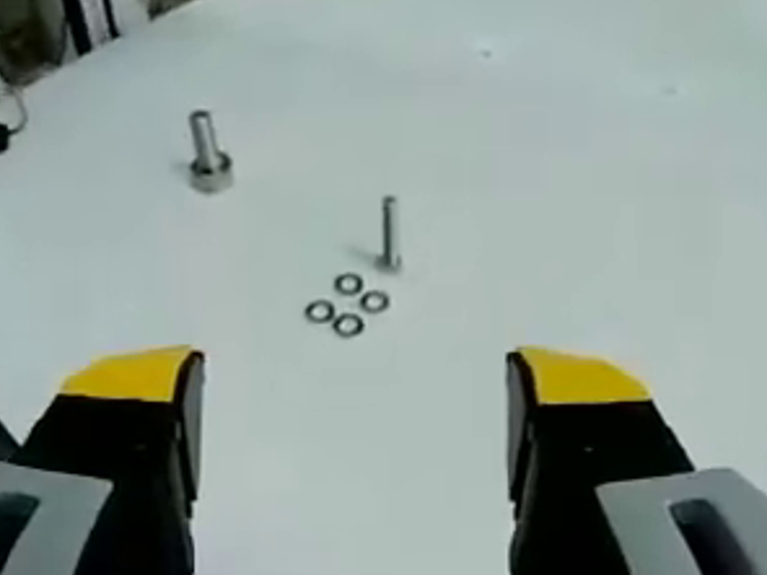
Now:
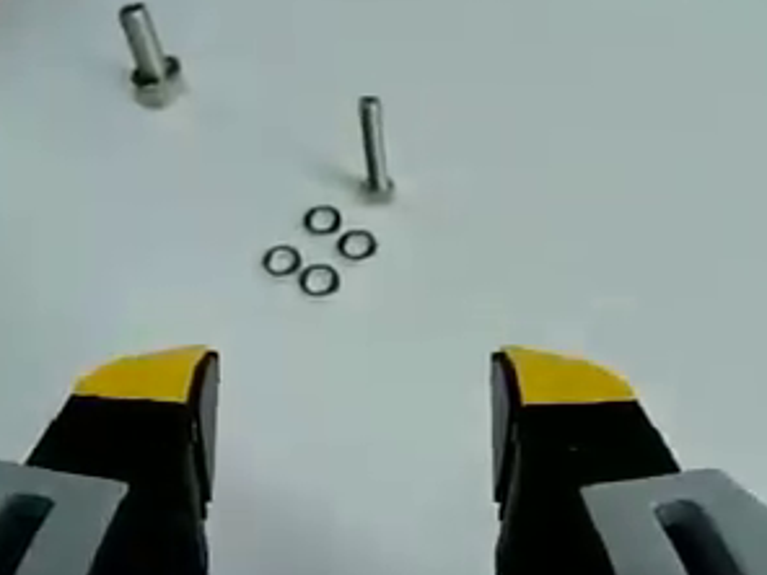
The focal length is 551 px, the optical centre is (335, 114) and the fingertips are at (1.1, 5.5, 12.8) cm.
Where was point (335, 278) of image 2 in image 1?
[360, 324]
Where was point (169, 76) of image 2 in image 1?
[222, 169]
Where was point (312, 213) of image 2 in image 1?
[341, 279]
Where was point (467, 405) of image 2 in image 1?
[477, 434]
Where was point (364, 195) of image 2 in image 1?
[379, 267]
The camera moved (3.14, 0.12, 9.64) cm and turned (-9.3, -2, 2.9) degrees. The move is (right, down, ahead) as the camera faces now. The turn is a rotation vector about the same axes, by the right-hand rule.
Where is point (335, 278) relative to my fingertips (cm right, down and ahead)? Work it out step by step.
In image 1: (360, 324)
Lens distortion: too large to triangulate
Depth by eye ≈ 22.9 cm
Right of the camera ≈ 0.0 cm
Down from the camera ≈ 7.0 cm
Offset = (right, down, depth) − fingertips = (0.0, 7.0, 22.9) − (1.1, 5.5, 12.8) = (-1.1, 1.5, 10.1) cm
Between the fingers? no
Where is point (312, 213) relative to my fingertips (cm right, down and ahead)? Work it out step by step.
In image 1: (341, 279)
Lens distortion: small
Without the rotation = (341, 279) rotated by (9.3, 2, -2.9) degrees = (366, 184)
Shift in x = 366 − 312 = 54 px
Pixels from centre = 366 − 335 = 31 px
Depth = (focal length × move right − pixels from centre × move ahead) ÷ shift = (551 × 3.14 − 31 × 9.64) ÷ 54 = (1730.14 − 298.84) ÷ 54 = 1431.3 ÷ 54 = 26.5 cm
Right of the camera = (x − centre x) × depth ÷ focal length = (312 − 335) × 26.5 ÷ 551 = -1.1 cm
Down from the camera = (y − centre y) × depth ÷ focal length = (213 − 114) × 26.5 ÷ 551 = 4.8 cm
Offset = (right, down, depth) − fingertips = (-1.1, 4.8, 26.5) − (1.1, 5.5, 12.8) = (-2.2, -0.7, 13.7) cm
Between the fingers? no
